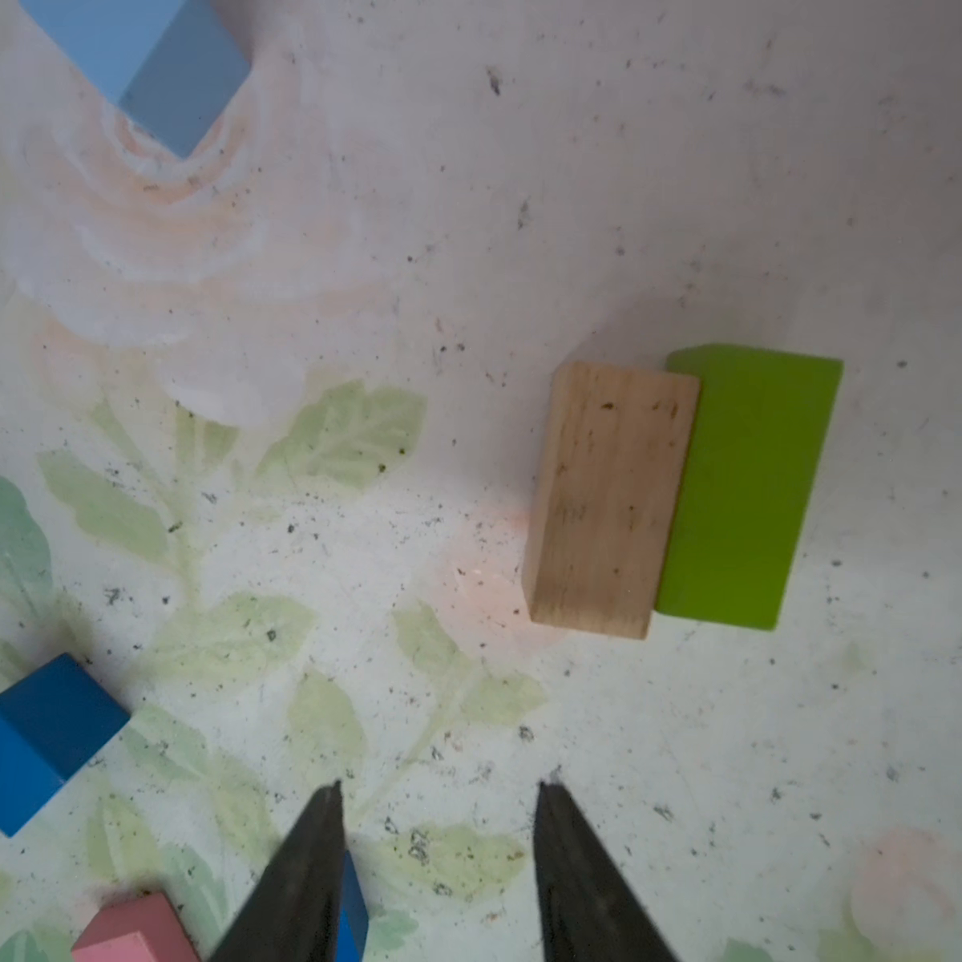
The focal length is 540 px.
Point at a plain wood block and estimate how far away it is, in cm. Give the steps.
Location: (622, 415)
Endpoints: (587, 630), (628, 369)
Apparent size = √((628 - 587)² + (630 - 369)²) = 264 px
Physical size ≈ 5.8 cm
Depth = focal length × physical size / apparent size = 540 × 5.8 / 264 = 11.9 cm
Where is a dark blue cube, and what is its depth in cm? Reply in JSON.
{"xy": [34, 736], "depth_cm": 15.3}
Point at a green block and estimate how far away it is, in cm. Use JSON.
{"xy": [766, 392], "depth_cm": 11.8}
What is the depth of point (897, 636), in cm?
15.8
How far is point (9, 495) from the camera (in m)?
0.168
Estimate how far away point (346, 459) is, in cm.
15.9
